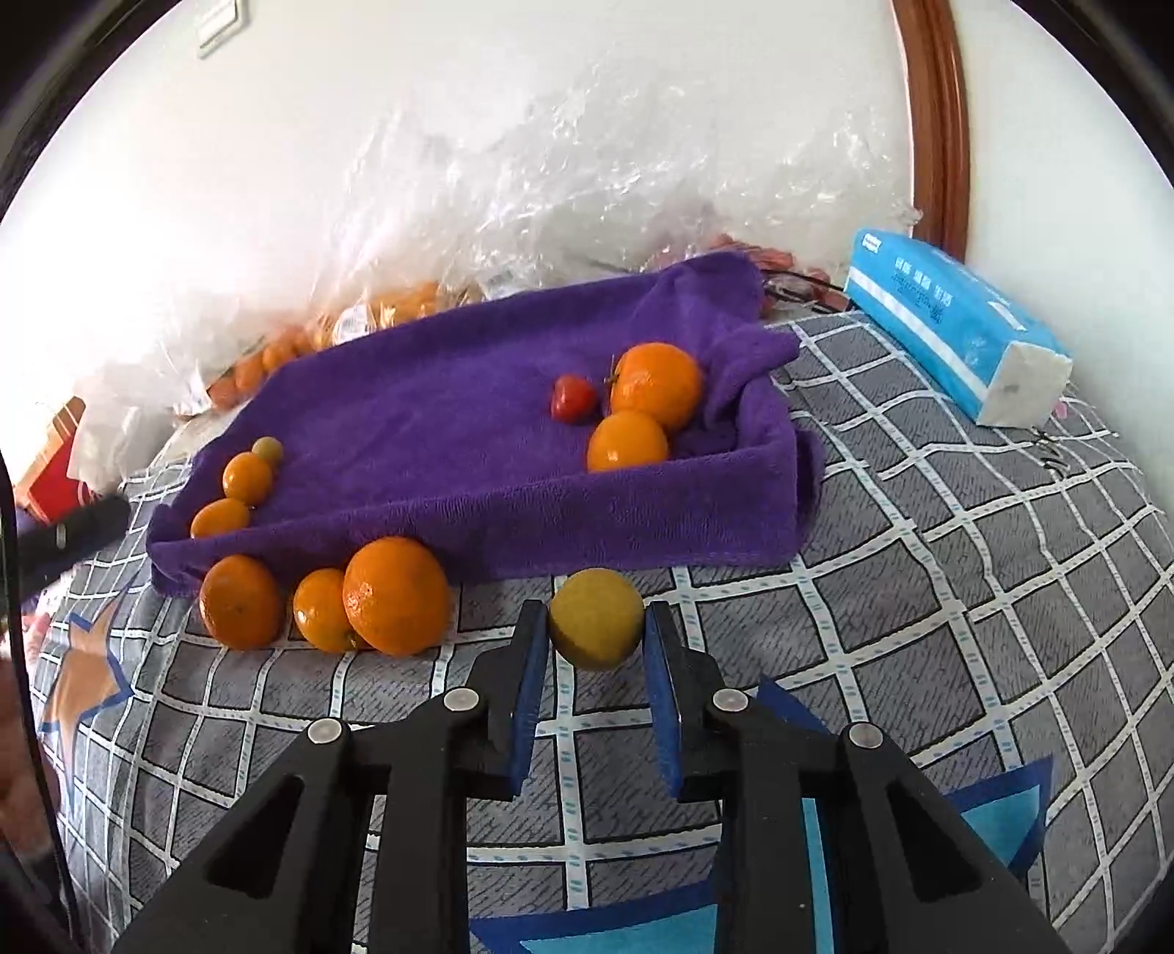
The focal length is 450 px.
A vertical line sweeps across the photo from right to left. Which does it reach last, the small red fruit at x=573, y=398 or the blue tissue pack at x=947, y=323?
the small red fruit
To make the blue tissue pack at x=947, y=323 bump the yellow round fruit at x=596, y=610 by a sideways shove, should the shove go rightward or leftward, as the camera sees it?
leftward
